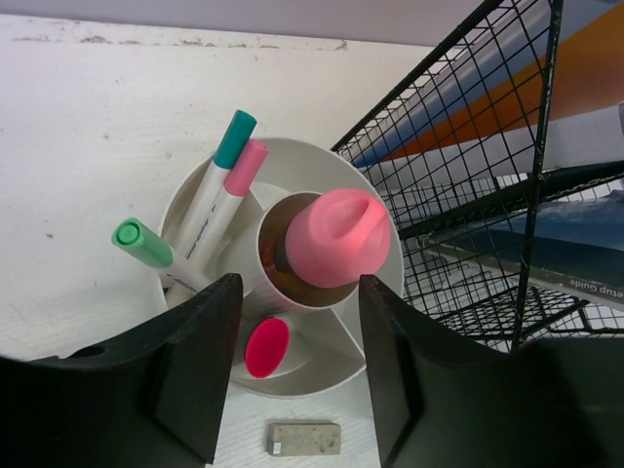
**Tell me how wide the pink-capped bottle located at (334, 241) is. Use millimeters. Leave out the unit.**
38

**Can you measure the small grey eraser located at (295, 439) to the white pen holder located at (317, 366)? Use millimeters. Leave out the unit.**
79

**In this image, which is closer: the white pen holder located at (317, 366) or the pink-capped bottle located at (334, 241)?**
pink-capped bottle

